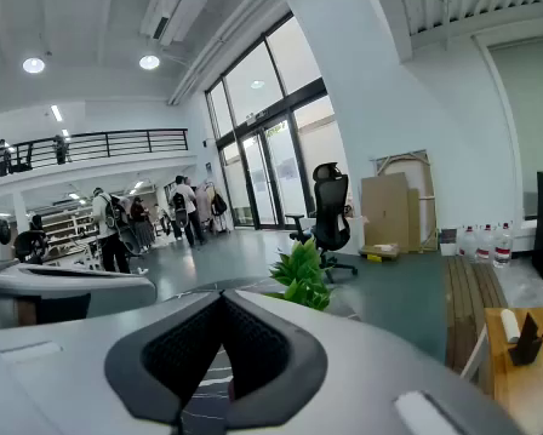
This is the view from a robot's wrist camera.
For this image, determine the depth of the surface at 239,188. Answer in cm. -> about 494.9 centimeters
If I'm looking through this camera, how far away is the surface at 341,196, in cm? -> about 185.6 centimeters
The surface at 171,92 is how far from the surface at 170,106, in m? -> about 0.464 meters
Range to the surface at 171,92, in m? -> about 4.647 meters
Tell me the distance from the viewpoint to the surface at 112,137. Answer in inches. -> about 139.1 inches
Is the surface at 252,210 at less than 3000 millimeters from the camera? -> no
